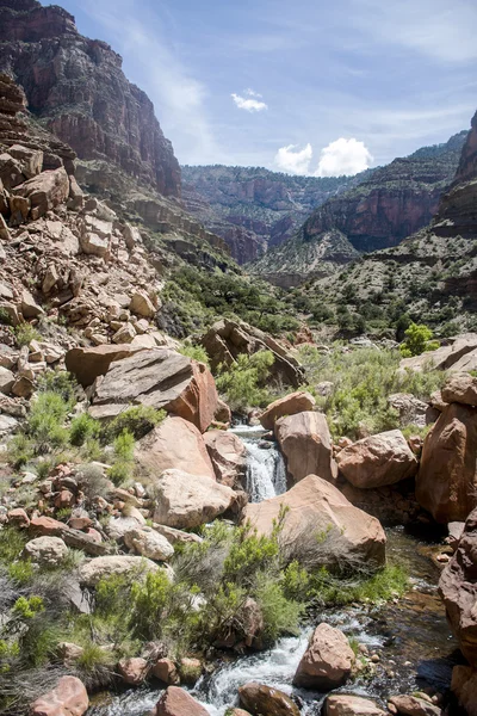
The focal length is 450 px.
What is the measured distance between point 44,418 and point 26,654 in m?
5.15

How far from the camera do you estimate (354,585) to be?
7.40 meters

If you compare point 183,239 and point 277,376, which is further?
point 183,239

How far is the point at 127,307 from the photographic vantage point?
17828 mm

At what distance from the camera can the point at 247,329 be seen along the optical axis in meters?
22.2

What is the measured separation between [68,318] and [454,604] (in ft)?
44.9

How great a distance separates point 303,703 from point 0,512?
4.69m

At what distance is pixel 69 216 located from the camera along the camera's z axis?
19469mm

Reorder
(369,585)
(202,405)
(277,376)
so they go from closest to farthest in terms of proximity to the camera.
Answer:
1. (369,585)
2. (202,405)
3. (277,376)

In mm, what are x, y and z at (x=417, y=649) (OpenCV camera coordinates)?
(2485, 4037, 6246)

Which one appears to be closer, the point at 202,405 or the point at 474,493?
the point at 474,493

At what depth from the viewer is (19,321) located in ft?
43.8

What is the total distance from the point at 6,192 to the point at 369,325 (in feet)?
133

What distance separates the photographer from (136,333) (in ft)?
54.1

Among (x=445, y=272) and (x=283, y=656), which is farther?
(x=445, y=272)

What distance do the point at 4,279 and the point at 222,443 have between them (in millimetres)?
8946

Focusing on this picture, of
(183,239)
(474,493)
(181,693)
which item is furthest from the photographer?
(183,239)

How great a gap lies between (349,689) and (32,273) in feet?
48.5

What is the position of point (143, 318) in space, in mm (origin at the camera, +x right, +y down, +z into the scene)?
(-3819, -1609, 18172)

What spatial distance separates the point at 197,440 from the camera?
34.9 feet

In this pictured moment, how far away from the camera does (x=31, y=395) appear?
35.4 feet

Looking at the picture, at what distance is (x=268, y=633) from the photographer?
6.16 meters

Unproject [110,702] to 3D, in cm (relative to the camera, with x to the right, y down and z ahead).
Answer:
(-137, 368, 483)
